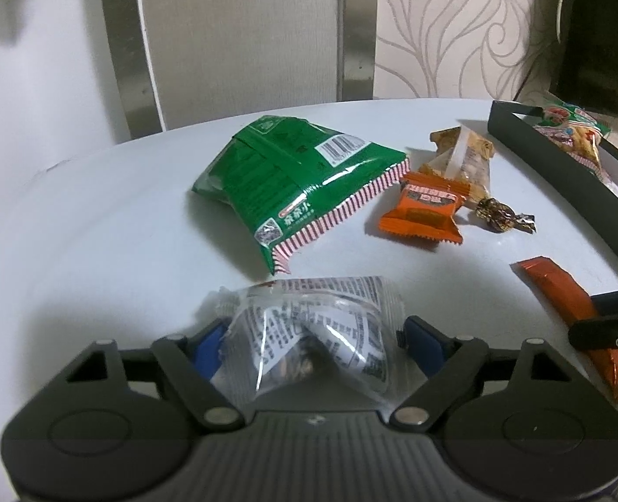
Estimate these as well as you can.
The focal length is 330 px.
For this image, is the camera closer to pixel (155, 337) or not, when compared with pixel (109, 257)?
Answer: Yep
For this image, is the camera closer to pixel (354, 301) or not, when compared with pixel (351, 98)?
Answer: Yep
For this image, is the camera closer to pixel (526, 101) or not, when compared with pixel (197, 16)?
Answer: Nope
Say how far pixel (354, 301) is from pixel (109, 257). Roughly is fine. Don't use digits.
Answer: One hundred seventy-eight millimetres
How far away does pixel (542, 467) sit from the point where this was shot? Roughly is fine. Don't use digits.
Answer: Thirty-seven millimetres
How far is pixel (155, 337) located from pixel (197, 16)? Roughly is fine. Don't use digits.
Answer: Four hundred millimetres
